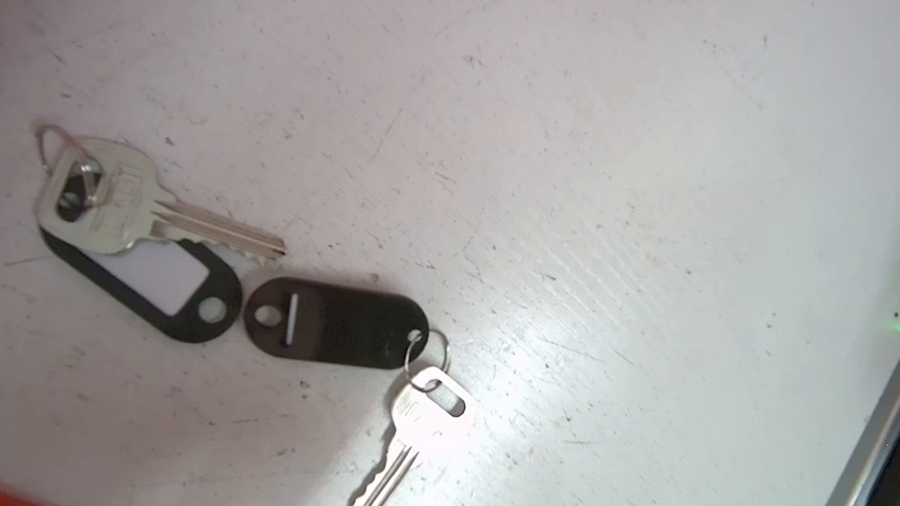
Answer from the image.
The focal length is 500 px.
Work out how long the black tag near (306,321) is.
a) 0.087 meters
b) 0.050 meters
b
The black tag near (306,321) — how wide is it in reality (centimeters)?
2.0 centimeters
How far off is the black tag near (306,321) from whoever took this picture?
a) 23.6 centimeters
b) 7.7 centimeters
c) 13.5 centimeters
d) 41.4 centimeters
c
